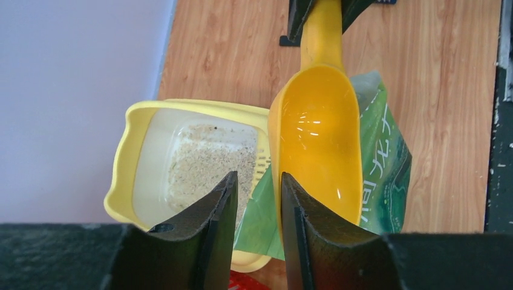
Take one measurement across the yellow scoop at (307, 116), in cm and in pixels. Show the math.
Physical size ≈ 6.0 cm
Edge pixels: (268, 120), (358, 112)
Apparent size = √((358 − 268)² + (120 − 112)²) = 90 px
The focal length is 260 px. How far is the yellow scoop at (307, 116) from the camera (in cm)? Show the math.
Depth = focal length × physical size / apparent size = 260 × 6.0 / 90 = 17.3 cm
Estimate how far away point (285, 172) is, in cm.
15.5
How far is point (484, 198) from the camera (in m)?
0.369
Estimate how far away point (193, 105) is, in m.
0.453
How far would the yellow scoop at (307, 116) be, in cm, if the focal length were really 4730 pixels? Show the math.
Depth = focal length × physical size / apparent size = 4730 × 6.0 / 90 = 315.3 cm
